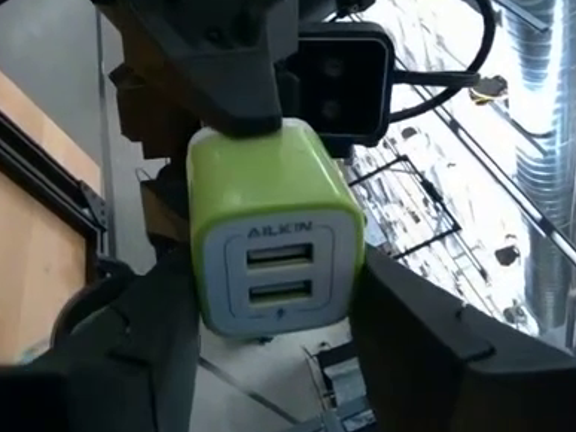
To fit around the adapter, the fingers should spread 3.1 centimeters.
